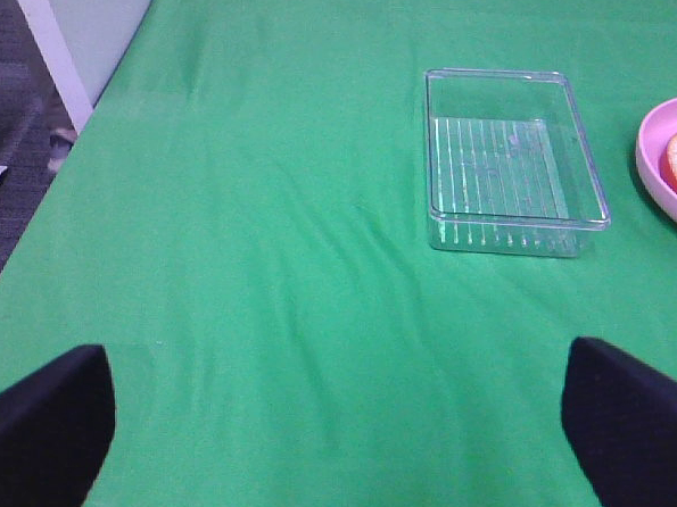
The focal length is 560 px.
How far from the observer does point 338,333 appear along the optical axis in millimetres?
410

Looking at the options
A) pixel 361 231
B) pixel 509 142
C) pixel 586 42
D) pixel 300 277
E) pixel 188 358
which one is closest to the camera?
pixel 188 358

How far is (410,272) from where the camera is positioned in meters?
0.444

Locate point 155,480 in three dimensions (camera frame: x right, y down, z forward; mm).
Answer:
(-111, 138, 349)

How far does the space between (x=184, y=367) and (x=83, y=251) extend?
0.141 meters

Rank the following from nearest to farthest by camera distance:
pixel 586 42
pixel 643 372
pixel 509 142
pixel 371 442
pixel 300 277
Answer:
pixel 643 372 < pixel 371 442 < pixel 300 277 < pixel 509 142 < pixel 586 42

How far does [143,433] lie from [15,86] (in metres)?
1.721

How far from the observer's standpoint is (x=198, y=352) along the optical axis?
1.313 ft

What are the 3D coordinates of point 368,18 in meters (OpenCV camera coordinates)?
(0.036, -0.288, 0.682)

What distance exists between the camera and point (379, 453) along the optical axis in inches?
14.13

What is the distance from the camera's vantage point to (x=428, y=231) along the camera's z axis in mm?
461

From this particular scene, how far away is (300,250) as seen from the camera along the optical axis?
0.457 m

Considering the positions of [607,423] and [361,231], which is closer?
[607,423]

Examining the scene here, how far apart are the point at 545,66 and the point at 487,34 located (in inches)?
3.29

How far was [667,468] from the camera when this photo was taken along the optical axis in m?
0.090

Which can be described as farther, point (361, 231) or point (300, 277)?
point (361, 231)

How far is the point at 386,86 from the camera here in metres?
0.597

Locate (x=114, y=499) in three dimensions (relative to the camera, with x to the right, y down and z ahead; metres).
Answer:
(-0.133, 0.146, 0.343)

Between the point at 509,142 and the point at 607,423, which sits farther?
the point at 509,142

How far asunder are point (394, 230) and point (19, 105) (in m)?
1.605

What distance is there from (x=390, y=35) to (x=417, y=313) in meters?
0.385

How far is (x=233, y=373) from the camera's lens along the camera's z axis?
1.281 ft

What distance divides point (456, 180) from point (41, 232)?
359 mm
